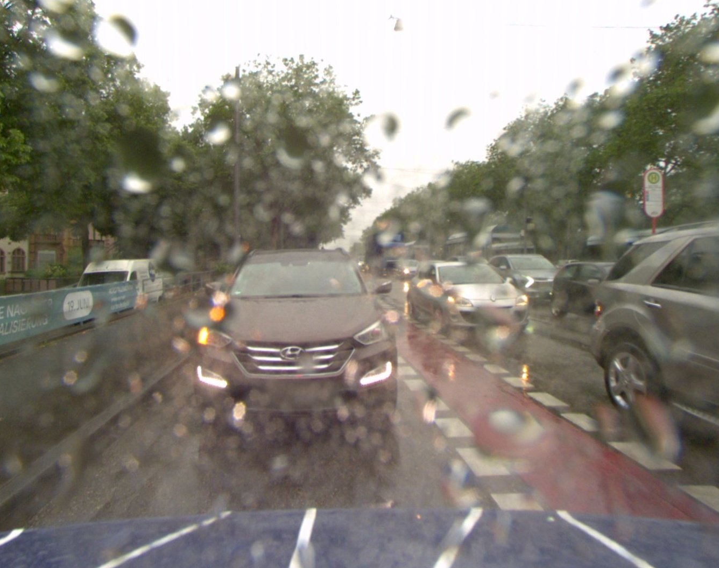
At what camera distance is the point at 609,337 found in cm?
497

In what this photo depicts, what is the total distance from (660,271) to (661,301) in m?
0.26

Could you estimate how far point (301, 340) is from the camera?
416 centimetres

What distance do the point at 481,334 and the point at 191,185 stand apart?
87.1 ft

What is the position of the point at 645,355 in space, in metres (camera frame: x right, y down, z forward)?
(2.41, 0.60, 4.52)

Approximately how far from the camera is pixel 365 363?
4.33 metres

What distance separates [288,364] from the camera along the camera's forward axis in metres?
3.91

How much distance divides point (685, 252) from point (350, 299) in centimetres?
340

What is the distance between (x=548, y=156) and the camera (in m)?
53.3

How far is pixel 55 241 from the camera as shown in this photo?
46356mm

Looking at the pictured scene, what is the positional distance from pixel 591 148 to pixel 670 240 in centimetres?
3170

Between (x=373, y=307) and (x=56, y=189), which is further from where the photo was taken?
(x=56, y=189)

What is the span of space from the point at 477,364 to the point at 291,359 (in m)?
4.63

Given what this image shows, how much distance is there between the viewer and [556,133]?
51.5 meters

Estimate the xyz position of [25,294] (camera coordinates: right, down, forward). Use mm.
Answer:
(-23072, 735, 31532)

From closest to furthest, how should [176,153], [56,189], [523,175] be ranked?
[56,189]
[176,153]
[523,175]

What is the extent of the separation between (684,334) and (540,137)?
61906 millimetres

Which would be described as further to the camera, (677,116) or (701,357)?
(677,116)

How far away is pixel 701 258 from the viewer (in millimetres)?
4225

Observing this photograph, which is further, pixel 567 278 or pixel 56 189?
pixel 56 189

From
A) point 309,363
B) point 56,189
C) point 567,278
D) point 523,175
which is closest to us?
point 309,363

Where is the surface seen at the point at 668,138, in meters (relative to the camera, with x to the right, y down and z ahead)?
(23.33, -11.18, 39.69)

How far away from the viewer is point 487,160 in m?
75.2
